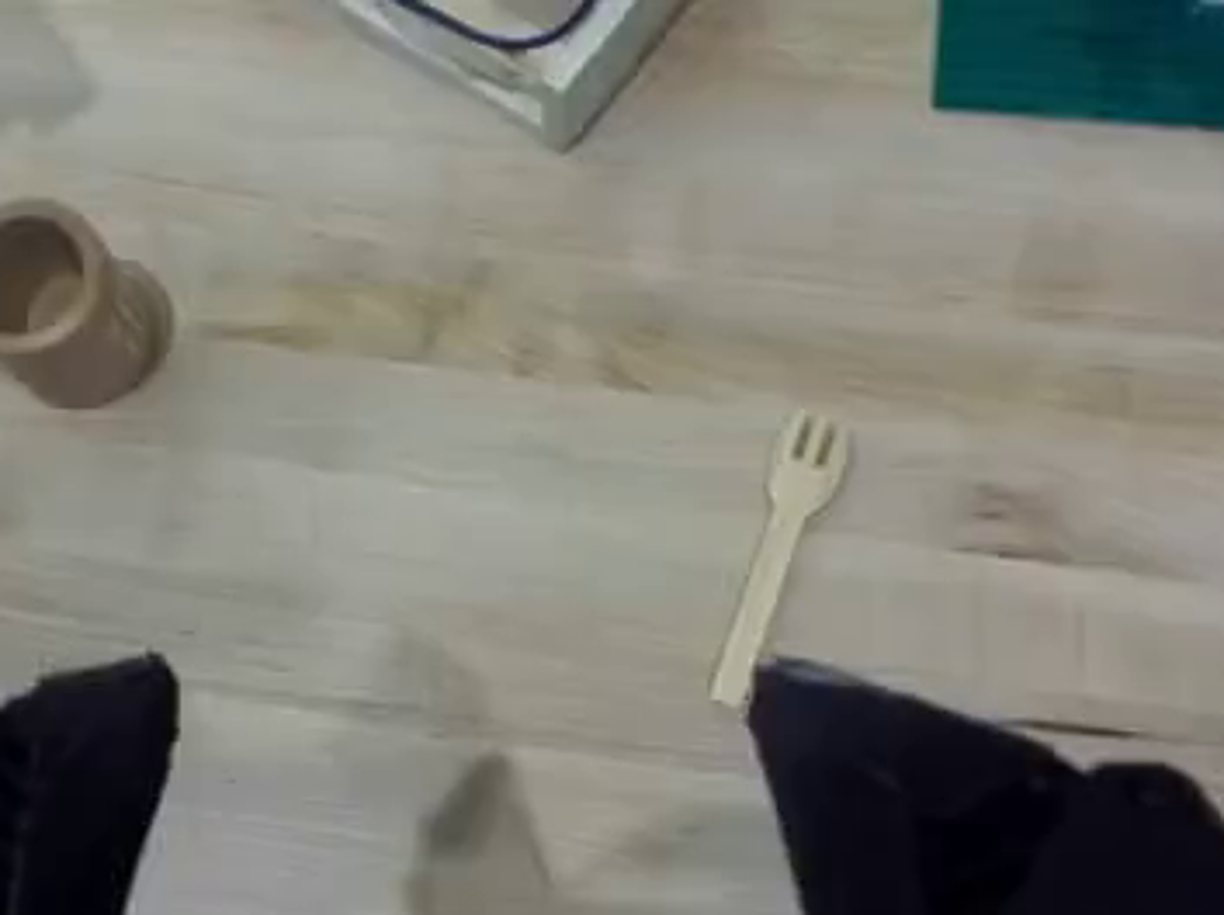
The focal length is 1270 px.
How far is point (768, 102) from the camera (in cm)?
49.4
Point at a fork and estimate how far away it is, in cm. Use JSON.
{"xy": [781, 552], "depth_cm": 45.6}
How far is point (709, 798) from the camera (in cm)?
44.5
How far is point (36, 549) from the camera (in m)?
0.48
